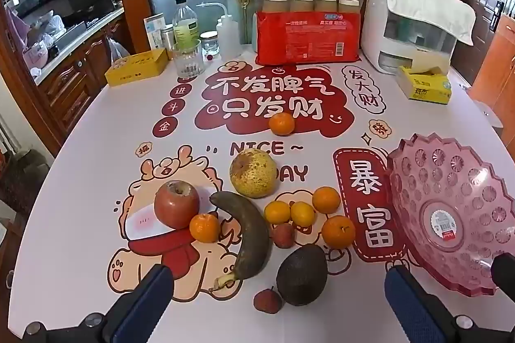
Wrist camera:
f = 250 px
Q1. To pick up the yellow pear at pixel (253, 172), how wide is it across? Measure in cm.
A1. I'd put it at 7 centimeters.

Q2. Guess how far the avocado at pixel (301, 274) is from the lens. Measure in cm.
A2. Depth: 27 centimeters.

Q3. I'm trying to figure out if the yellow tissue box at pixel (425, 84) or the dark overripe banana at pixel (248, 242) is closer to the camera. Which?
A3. It looks like the dark overripe banana is nearer.

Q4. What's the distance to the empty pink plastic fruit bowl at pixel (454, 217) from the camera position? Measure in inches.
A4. Roughly 14 inches from the viewpoint.

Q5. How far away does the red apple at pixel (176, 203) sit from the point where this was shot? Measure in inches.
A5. About 12 inches.

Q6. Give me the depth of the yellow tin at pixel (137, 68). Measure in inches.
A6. Around 22 inches.

